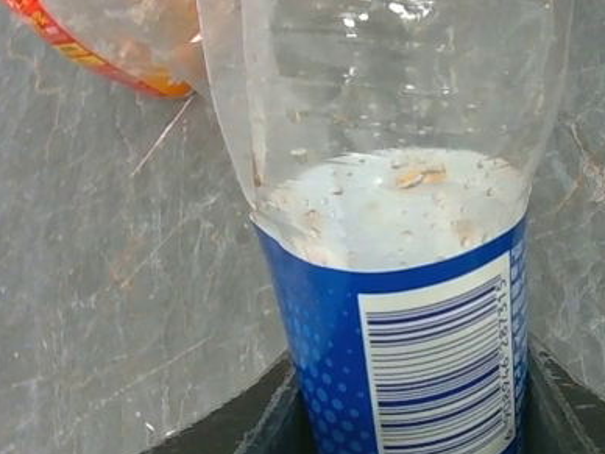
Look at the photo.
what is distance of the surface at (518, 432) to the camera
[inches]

I'd estimate 4.1 inches.

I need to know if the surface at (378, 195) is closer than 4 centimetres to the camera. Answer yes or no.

No

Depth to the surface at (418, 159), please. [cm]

Approximately 8.5 centimetres.

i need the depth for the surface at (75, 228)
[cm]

50.5 centimetres or so.

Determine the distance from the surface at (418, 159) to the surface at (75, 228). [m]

0.453 metres

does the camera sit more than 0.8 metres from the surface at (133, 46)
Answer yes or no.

No

